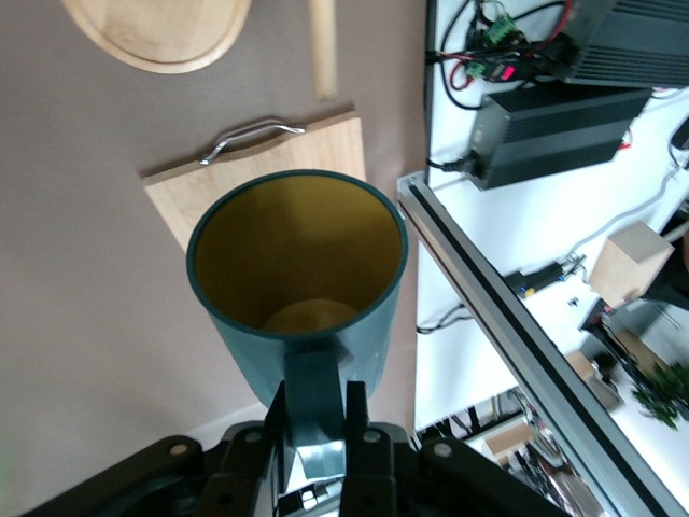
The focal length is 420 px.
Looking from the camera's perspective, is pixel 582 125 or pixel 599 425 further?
pixel 582 125

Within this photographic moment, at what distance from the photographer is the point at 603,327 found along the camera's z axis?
53.08 inches

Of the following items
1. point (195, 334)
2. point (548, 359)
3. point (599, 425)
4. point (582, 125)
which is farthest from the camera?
point (195, 334)

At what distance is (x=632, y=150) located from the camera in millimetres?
746

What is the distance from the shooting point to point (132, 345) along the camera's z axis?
0.611 meters

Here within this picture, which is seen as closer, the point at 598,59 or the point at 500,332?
the point at 500,332

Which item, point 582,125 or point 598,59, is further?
point 582,125

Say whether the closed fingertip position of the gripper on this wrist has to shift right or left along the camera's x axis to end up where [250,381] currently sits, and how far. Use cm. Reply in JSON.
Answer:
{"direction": "left", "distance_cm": 3.0}

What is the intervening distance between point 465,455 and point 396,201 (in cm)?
51.2

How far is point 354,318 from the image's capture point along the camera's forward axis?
131 mm

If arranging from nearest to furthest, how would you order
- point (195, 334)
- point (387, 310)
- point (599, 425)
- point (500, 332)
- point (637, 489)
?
point (387, 310) → point (637, 489) → point (599, 425) → point (500, 332) → point (195, 334)

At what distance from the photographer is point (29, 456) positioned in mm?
710

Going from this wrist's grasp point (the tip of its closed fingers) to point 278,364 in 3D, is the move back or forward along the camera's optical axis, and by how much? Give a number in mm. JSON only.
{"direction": "back", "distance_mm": 26}

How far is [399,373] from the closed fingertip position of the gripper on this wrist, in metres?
0.946

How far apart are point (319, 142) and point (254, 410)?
667 mm

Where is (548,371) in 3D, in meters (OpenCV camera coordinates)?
(0.193, 0.104, 0.399)

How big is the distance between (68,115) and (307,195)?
0.310 m

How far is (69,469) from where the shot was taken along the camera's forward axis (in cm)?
79.3

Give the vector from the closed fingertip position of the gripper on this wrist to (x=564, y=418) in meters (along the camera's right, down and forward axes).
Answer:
(0.204, 0.077, 0.206)

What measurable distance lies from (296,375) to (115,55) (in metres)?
0.338

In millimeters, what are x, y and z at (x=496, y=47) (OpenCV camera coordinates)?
(165, -239, 460)

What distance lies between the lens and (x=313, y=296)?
0.747 ft

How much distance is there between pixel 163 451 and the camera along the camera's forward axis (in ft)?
0.359

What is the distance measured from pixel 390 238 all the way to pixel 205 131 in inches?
12.78

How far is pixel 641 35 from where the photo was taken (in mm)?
482

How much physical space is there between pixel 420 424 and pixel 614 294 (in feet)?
2.609

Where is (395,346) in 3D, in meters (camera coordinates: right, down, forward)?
(0.109, 0.189, 0.951)
